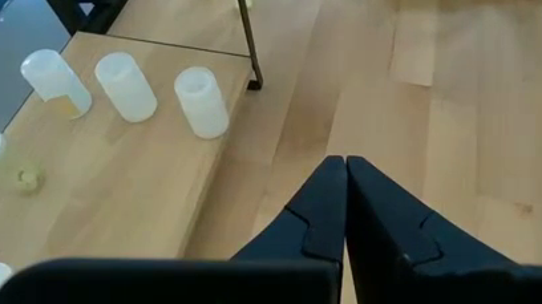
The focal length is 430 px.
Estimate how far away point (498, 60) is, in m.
0.473
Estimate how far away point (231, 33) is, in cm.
50.5
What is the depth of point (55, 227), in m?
0.329
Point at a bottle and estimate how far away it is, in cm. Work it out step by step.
Location: (45, 71)
Opposite edges: (32, 53), (81, 114)
Apparent size = √((81 - 32)² + (114 - 53)²) = 78 px
Physical size ≈ 6.5 cm
Depth = focal length · physical size / apparent size = 430 · 6.5 / 78 = 35.8 cm
